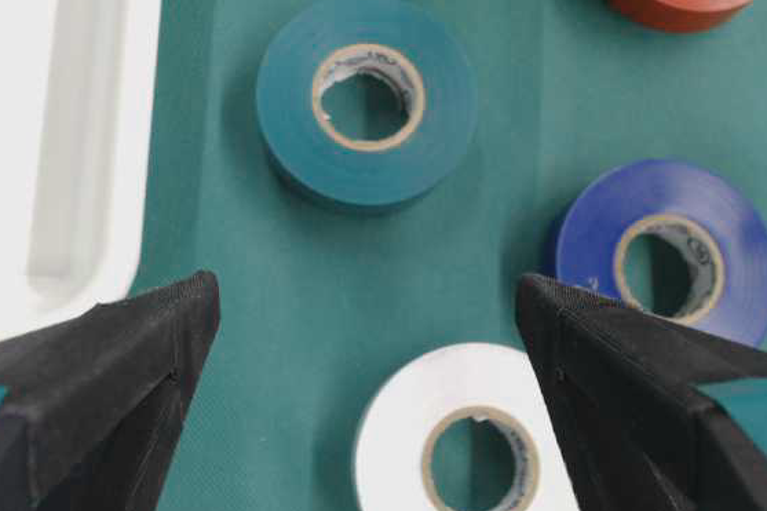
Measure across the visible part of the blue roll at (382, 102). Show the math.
True size ~ 7.1 cm
Endpoints: (258, 102), (477, 102)
Apparent size = 477 - 258 = 219 px
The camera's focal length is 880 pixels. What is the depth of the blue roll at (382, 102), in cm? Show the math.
Depth = focal length * true size / apparent size = 880 * 7.1 / 219 = 28.5 cm
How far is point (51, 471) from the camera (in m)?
0.097
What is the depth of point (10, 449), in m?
0.089
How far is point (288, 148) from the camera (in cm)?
27.8
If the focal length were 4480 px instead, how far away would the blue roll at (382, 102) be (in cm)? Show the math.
Depth = focal length * true size / apparent size = 4480 * 7.1 / 219 = 145.2 cm
